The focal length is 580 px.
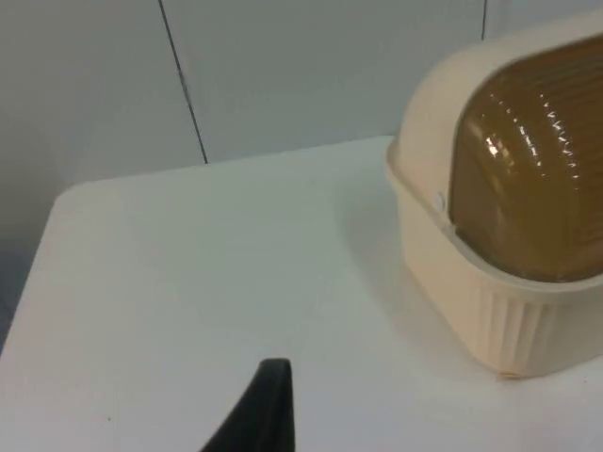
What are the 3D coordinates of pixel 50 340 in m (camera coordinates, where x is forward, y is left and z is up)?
(0.616, 0.269, -0.110)

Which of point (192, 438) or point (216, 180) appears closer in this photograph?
point (192, 438)

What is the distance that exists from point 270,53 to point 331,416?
0.465 metres

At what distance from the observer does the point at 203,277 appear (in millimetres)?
663

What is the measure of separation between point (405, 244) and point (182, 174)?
373mm

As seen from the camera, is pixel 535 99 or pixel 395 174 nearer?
pixel 535 99

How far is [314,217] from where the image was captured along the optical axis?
72.3cm

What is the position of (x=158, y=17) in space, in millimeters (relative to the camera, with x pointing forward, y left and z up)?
(702, 176, 264)

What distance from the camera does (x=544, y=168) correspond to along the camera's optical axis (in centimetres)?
42.3

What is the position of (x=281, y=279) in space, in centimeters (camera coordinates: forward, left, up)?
(64.5, 2.7, -4.8)

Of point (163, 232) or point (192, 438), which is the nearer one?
point (192, 438)

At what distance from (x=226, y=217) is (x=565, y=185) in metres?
0.435

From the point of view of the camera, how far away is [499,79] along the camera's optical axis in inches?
17.12

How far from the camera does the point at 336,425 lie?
50.0cm

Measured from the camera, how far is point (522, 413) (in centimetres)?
48.9

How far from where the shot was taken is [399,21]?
0.737 meters

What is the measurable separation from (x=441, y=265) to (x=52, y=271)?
1.518 ft

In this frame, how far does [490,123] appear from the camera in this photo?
0.439 m

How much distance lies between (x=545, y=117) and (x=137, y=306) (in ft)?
1.477

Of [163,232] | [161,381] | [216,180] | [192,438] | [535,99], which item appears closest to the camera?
[535,99]

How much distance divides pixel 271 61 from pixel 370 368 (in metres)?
0.424

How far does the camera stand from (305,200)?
752mm

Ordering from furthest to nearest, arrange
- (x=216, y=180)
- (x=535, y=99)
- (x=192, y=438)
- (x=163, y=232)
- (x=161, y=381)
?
(x=216, y=180) > (x=163, y=232) > (x=161, y=381) > (x=192, y=438) > (x=535, y=99)
